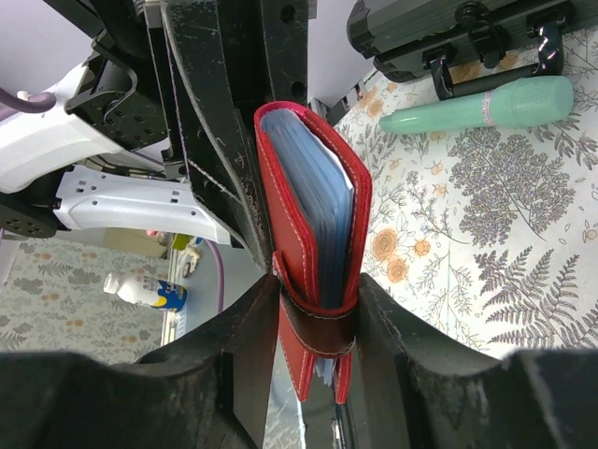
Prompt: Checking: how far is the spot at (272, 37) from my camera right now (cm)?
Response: Approximately 17.8cm

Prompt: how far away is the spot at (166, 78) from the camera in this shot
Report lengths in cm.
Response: Approximately 20.0cm

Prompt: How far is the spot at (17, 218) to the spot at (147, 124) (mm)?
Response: Approximately 248mm

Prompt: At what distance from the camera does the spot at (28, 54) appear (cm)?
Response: Approximately 62.2cm

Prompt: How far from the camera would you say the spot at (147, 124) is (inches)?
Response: Approximately 12.0in

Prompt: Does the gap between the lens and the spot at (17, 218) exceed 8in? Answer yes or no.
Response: Yes

